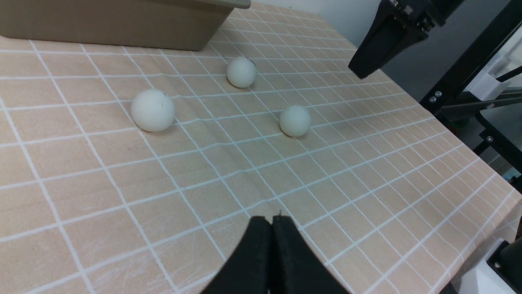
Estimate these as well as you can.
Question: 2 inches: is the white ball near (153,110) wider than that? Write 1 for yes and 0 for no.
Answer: 0

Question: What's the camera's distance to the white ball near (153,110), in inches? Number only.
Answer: 12.8

